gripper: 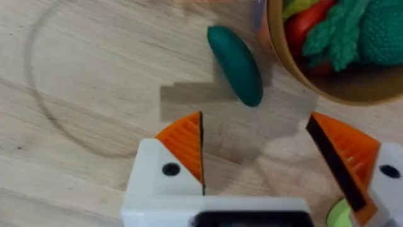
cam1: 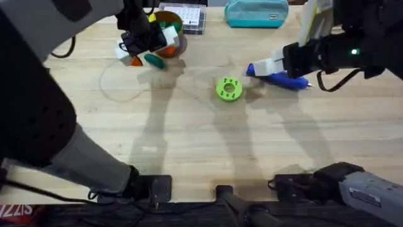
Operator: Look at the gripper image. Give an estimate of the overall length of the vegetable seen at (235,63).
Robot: 3.5 inches
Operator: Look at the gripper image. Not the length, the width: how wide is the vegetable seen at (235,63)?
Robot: 1.3 inches
